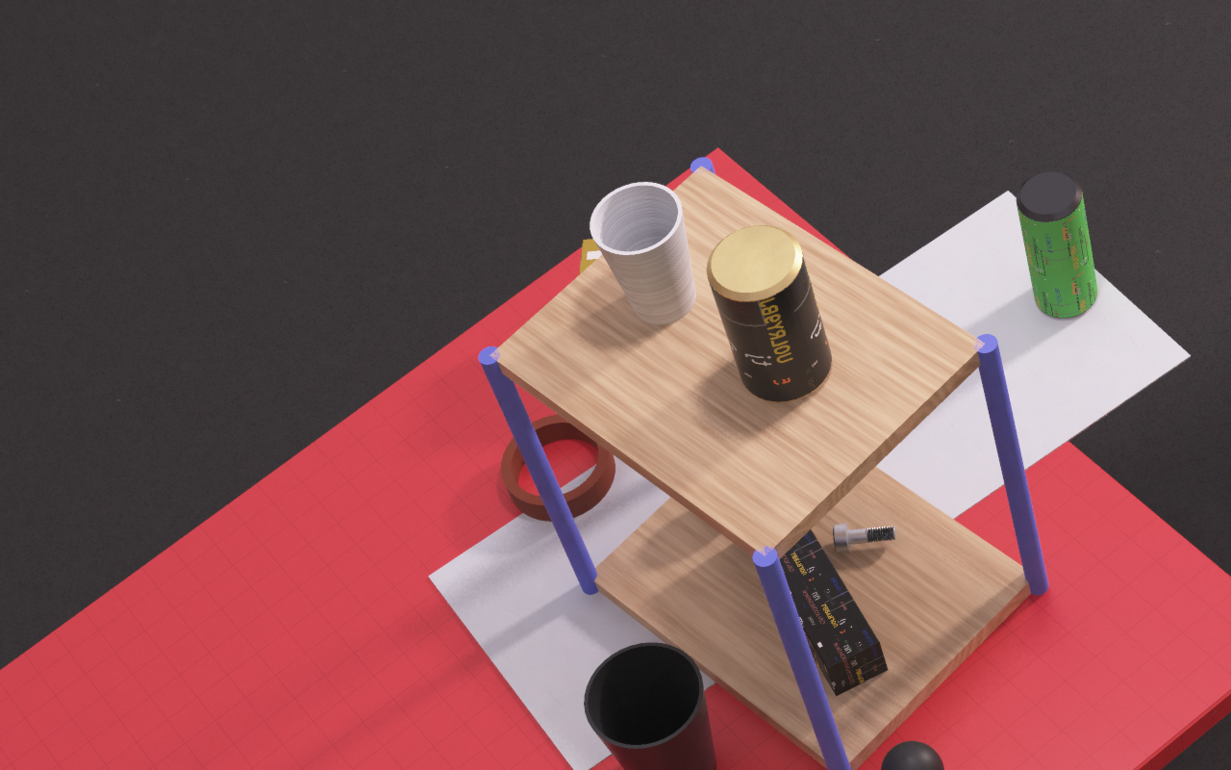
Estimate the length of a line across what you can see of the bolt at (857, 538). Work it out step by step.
Real size ≈ 4.9 cm
Endpoints: (833, 538), (895, 538)
Size in pixels = 895 - 833 = 62 px
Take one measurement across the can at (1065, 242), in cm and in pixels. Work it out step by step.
Real size ≈ 5.2 cm
Endpoints: (1025, 250), (1088, 239)
Size in pixels = √((1088 - 1025)² + (250 - 239)²) = 64 px
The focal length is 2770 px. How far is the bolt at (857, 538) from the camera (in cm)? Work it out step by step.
Depth = focal length × real size / size in pixels = 2770 × 4.9 / 62 = 218.9 cm
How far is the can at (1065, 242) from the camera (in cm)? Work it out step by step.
Depth = focal length × real size / size in pixels = 2770 × 5.2 / 64 = 225.1 cm
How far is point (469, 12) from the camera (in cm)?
364.2
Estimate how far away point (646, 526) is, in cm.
227.6
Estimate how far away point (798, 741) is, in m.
2.12
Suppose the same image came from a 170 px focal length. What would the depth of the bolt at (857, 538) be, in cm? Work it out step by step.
Depth = focal length × real size / size in pixels = 170 × 4.9 / 62 = 13.4 cm
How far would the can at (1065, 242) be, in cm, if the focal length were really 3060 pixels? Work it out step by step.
Depth = focal length × real size / size in pixels = 3060 × 5.2 / 64 = 248.6 cm
